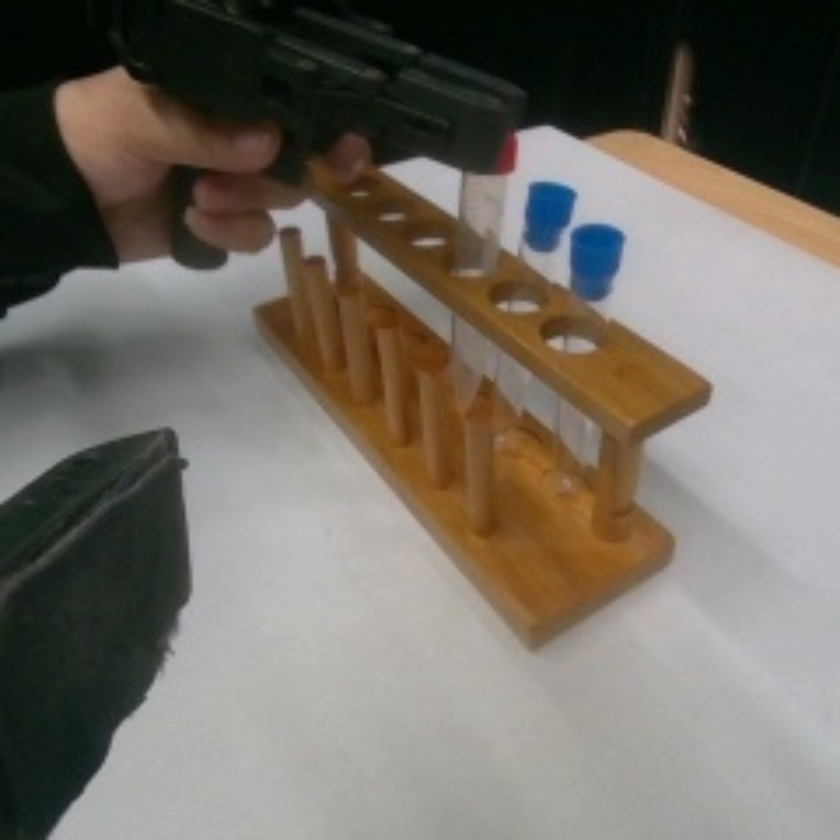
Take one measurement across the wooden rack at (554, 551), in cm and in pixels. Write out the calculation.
Physical span ~ 10.1 cm
Edge pixels: (403, 498), (547, 282)
Span in pixels = sqrt((547 - 403)**2 + (498 - 282)**2) = 260 px
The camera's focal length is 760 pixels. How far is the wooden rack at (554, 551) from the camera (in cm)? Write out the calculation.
Distance from the camera = focal length * physical span / span in pixels = 760 * 10.1 / 260 = 29.5 cm
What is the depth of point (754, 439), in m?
0.34
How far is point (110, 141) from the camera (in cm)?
28.6
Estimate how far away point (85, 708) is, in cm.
6.7
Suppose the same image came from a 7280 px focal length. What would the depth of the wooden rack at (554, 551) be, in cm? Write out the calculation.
Distance from the camera = focal length * physical span / span in pixels = 7280 * 10.1 / 260 = 282.8 cm
